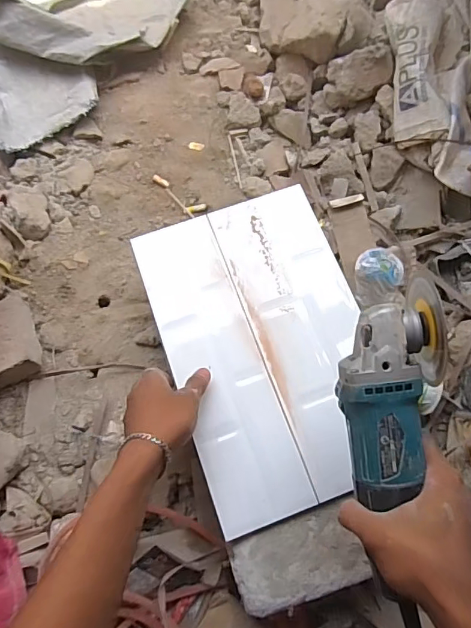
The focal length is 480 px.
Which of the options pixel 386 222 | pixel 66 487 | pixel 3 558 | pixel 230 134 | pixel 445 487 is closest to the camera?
pixel 445 487

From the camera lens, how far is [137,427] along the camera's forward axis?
480 mm

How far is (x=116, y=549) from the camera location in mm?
406

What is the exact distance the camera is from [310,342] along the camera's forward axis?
0.59 m

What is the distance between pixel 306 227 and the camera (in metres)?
0.64

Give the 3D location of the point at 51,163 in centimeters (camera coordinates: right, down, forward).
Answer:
(-29.3, -24.4, 78.7)

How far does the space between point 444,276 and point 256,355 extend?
1.104 ft

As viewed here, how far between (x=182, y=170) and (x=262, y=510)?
54.7cm

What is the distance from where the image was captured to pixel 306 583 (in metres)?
0.52

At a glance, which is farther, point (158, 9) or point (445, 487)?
point (158, 9)

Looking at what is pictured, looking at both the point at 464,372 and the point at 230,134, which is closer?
the point at 464,372

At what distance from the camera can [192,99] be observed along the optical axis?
2.742 feet

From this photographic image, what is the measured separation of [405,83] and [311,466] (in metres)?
0.56

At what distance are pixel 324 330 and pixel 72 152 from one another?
52.2 cm

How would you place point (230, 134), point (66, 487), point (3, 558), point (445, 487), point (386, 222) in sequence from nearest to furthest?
point (445, 487) → point (3, 558) → point (66, 487) → point (386, 222) → point (230, 134)

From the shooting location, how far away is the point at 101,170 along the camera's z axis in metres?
0.80

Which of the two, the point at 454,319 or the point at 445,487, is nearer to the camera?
the point at 445,487

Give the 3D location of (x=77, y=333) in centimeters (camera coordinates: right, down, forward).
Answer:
(-22.3, 2.7, 69.6)

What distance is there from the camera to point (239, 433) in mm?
566

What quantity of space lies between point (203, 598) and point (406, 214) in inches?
24.40

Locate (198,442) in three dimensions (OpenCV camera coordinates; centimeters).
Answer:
(-4.1, 15.1, 56.4)

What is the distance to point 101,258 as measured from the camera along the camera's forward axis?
29.40 inches

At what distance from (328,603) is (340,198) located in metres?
0.57
